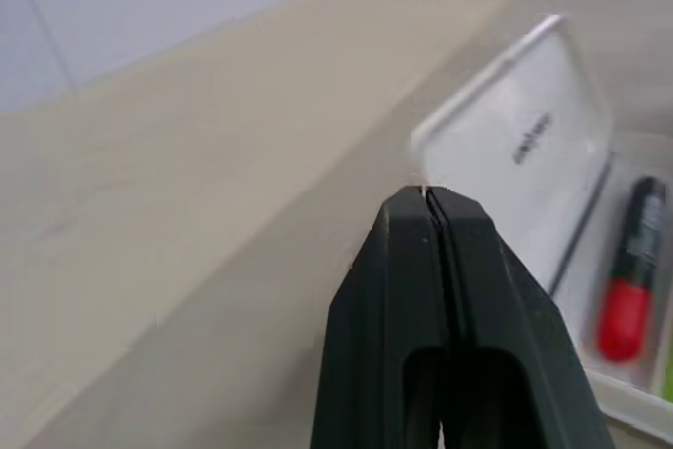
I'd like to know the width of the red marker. Somewhere near 0.017 m.
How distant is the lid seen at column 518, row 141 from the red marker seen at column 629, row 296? approx 0.080 m
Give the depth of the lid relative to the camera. Estimated at 0.219 m.
